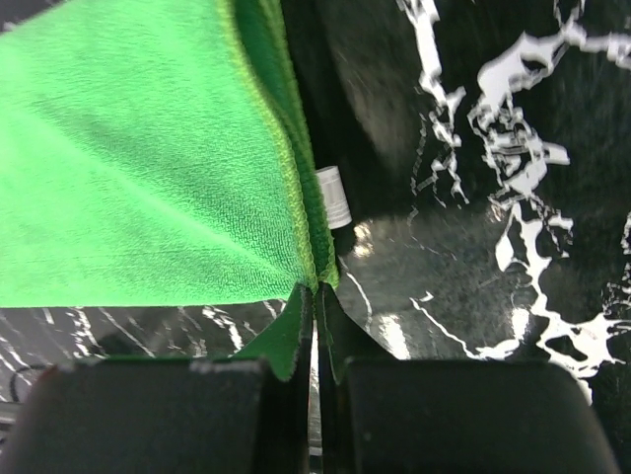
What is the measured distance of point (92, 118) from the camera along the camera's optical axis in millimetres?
169

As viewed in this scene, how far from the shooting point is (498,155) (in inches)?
5.36

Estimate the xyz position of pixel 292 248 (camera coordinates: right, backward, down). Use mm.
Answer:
(-11, -154, 3)

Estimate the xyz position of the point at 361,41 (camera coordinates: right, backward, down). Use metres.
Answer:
(0.014, -0.132, -0.069)

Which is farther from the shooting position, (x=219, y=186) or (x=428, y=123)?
(x=219, y=186)

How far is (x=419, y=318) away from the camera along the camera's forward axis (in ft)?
0.61

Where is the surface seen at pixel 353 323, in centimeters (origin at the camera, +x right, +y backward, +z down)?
(0.9, -10.2, 2.2)

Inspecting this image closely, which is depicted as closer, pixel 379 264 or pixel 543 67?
pixel 543 67

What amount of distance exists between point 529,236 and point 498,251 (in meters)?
0.01

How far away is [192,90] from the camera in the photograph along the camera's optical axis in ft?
0.50

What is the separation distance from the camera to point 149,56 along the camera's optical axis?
0.15 metres

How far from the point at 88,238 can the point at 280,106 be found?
13.1 cm

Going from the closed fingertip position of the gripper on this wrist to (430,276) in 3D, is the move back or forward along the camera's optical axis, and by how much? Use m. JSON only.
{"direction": "forward", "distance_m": 0.022}

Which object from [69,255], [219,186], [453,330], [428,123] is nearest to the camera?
[428,123]

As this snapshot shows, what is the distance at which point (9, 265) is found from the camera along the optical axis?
226 mm

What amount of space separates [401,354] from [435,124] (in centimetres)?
11.9

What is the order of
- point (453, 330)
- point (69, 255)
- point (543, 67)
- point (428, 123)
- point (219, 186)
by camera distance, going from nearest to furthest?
point (543, 67) → point (428, 123) → point (219, 186) → point (453, 330) → point (69, 255)

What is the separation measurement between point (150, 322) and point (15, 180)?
0.12 metres

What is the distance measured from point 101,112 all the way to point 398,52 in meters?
0.13

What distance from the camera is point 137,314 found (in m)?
0.27

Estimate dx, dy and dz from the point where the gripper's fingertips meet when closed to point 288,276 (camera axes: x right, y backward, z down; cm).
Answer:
(-1.1, -1.0, -0.5)

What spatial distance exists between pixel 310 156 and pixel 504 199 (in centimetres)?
7.5

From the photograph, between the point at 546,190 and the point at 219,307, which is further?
the point at 219,307

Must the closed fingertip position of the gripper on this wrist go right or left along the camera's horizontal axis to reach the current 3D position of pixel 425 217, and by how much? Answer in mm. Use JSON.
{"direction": "right", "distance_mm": 45}

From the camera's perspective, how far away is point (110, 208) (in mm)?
187

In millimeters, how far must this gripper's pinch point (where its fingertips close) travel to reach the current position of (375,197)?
46

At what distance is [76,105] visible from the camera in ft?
0.55
